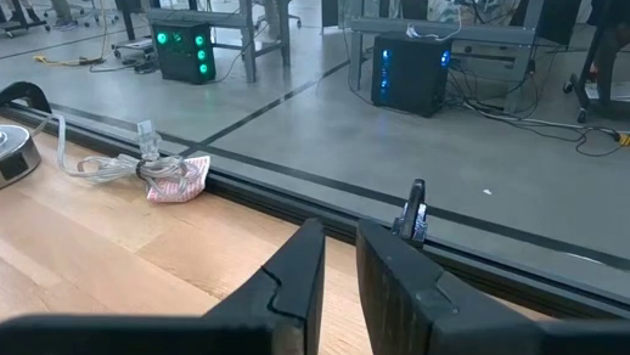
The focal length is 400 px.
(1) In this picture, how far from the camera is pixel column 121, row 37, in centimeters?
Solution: about 393 centimetres
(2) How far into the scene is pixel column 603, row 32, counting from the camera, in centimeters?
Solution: about 219 centimetres
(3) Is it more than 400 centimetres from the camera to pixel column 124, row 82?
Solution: no
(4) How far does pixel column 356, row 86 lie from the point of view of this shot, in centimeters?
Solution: about 294 centimetres
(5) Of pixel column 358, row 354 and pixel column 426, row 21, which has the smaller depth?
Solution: pixel column 358, row 354
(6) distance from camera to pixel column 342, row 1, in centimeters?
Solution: about 366 centimetres
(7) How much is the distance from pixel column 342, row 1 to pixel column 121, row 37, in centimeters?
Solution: about 223 centimetres
